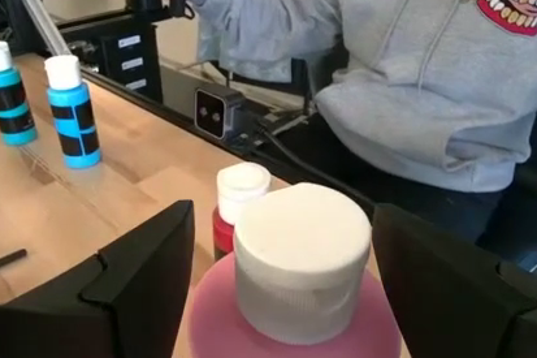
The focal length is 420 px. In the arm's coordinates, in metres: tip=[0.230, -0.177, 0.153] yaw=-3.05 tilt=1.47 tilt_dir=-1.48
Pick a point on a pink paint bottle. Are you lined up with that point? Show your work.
Pink paint bottle: pixel (299, 296)
Going straight down, the gripper lands at: (287, 229)
Error right in the picture ≈ 0.001 m
Error up in the picture ≈ -0.026 m
Picture right, in the arm's axes = (cos(yaw), sin(yaw)) = (cos(-3.05), sin(-3.05)) = (-0.996, -0.091)
Picture up, in the arm's axes = (-sin(yaw), cos(yaw)) = (0.091, -0.996)
Move = error right · picture right + error up · picture up = 0.001 · (-0.996, -0.091) + (-0.026) · (0.091, -0.996) = (-0.003, 0.026) m
New position = tip + move = (0.230, -0.177) + (-0.003, 0.026) = (0.227, -0.151) m
Length of the move = √((-0.003)² + 0.026²) = 0.026 m
Lined up (within 0.02 m)? 0.026 ≥ 0.02, so no
